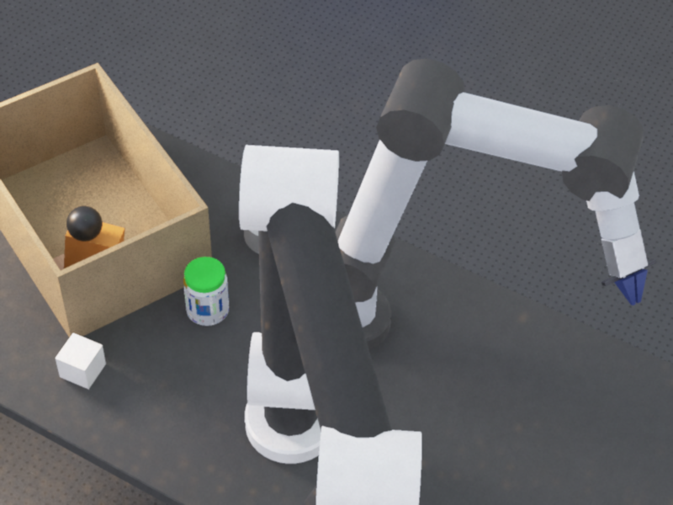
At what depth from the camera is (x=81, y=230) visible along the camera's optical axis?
2213 mm

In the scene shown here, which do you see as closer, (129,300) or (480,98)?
(480,98)

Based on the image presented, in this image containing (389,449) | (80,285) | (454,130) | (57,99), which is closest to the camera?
(389,449)

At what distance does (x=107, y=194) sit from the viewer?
8.040 ft

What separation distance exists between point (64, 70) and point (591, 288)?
143.9 cm

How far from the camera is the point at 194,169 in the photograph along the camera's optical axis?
8.185 ft

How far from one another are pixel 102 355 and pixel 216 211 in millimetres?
361

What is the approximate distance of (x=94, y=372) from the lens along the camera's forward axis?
2.206 meters

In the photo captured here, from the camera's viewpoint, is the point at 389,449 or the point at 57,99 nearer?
the point at 389,449

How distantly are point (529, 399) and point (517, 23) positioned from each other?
1750 millimetres

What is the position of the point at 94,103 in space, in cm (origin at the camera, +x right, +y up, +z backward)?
(-42.2, 26.1, -246.5)

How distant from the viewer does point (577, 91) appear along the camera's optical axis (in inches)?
141.15

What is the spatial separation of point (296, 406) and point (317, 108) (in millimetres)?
1601

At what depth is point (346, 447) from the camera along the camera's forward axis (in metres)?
1.597

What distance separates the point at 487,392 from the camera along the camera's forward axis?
2218 millimetres

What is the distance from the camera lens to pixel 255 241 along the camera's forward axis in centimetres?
235.9

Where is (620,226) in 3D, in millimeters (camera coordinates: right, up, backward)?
(394, 36, -1959)
